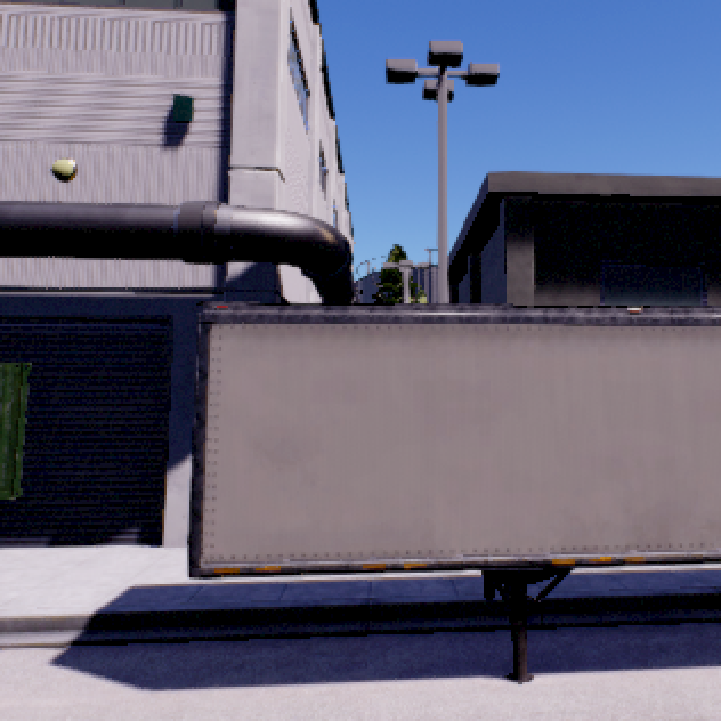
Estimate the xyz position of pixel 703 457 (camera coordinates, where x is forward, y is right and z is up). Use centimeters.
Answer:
(787, 387, -108)

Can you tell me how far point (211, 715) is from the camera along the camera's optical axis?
7.60 meters

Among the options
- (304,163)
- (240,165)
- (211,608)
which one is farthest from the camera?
(304,163)

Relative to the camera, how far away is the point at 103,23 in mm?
15457

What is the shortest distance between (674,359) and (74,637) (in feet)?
26.8

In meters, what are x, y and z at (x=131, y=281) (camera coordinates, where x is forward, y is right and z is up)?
(15.15, -4.44, 1.63)

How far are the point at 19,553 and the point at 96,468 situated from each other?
74.5 inches

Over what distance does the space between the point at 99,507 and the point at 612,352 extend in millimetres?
11023

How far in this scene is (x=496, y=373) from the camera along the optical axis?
800 centimetres

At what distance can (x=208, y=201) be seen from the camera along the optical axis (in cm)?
1384

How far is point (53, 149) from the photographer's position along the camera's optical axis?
50.3 ft

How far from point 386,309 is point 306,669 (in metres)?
4.17

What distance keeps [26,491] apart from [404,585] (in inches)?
321

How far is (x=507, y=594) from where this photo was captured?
349 inches

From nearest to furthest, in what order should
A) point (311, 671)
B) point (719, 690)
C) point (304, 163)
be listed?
1. point (719, 690)
2. point (311, 671)
3. point (304, 163)

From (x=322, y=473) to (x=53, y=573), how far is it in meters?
6.97

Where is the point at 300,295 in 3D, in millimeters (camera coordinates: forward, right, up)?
(21201, -1615, 1927)

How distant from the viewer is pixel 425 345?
26.4 ft

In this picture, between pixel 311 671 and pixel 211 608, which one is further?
pixel 211 608

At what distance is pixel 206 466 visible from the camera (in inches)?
317

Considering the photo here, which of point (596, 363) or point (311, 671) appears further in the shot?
point (311, 671)

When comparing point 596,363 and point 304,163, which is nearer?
point 596,363

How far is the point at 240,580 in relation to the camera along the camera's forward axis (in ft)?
39.1
